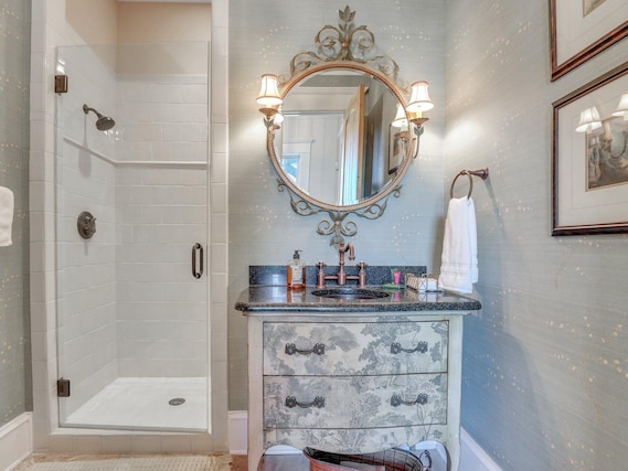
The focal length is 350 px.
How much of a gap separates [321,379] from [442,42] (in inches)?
74.0

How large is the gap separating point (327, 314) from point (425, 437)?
2.01 feet

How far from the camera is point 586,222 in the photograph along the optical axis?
1037 millimetres

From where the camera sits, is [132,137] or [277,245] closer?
[277,245]

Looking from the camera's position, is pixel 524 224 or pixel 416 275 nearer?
pixel 524 224

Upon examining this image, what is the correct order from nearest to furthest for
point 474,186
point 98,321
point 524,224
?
1. point 524,224
2. point 474,186
3. point 98,321

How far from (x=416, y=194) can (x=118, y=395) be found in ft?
7.25

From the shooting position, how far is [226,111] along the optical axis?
5.93ft

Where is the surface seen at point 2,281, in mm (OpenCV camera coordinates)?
(-1482, 220, 1591)

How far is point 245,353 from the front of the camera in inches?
73.6

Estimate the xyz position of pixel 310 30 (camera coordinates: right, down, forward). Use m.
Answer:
(-0.02, -1.13, 1.90)

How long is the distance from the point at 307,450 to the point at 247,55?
6.52ft

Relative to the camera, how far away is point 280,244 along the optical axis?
1.89 m

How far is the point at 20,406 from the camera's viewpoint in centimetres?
170

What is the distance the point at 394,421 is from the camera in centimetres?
135

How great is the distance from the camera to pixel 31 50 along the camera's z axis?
68.1 inches

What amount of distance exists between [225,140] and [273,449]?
1660 millimetres

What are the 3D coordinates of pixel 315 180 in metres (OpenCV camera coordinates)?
(0.00, -0.30, 1.89)

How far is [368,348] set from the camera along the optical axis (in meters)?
1.34

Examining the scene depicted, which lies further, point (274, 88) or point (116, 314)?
point (116, 314)

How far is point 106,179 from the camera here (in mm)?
2204

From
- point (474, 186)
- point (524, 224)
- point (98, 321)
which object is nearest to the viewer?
point (524, 224)

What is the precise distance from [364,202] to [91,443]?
194cm
